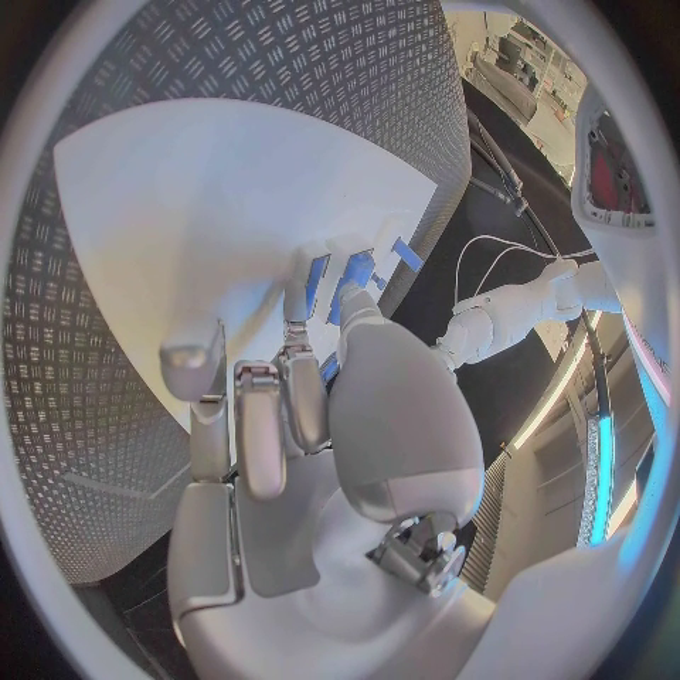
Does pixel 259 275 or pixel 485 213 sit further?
pixel 485 213

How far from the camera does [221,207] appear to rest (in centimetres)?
6.6

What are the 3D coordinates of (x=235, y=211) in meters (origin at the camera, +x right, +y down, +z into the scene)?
(-0.044, -0.046, 0.072)

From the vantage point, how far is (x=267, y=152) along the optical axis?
6.5 cm

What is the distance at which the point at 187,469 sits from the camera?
181 mm

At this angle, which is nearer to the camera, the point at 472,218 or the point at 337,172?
the point at 337,172

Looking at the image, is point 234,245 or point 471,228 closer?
point 234,245

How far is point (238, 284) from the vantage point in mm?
99

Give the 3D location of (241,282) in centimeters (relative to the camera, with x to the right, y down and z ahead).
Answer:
(-5.2, -2.6, 10.0)

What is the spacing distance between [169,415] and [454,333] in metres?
0.43

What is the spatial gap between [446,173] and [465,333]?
9.48 inches

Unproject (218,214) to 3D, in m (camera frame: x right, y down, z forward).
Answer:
(-0.049, -0.043, 0.067)

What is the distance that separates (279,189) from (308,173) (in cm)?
1.9

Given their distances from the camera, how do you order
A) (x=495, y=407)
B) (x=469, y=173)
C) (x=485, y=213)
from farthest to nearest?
(x=495, y=407)
(x=485, y=213)
(x=469, y=173)

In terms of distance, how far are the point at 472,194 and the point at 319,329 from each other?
2.356 feet

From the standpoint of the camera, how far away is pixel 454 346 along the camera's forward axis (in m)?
0.33

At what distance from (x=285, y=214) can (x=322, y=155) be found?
3.4 centimetres

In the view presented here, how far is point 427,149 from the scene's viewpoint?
0.16 meters

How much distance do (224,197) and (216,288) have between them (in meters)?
0.04

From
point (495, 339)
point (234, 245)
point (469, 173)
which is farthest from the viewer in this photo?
point (469, 173)

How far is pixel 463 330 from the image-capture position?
31.8 cm

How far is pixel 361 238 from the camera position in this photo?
17.7cm

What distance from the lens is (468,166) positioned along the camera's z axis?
1.099 feet
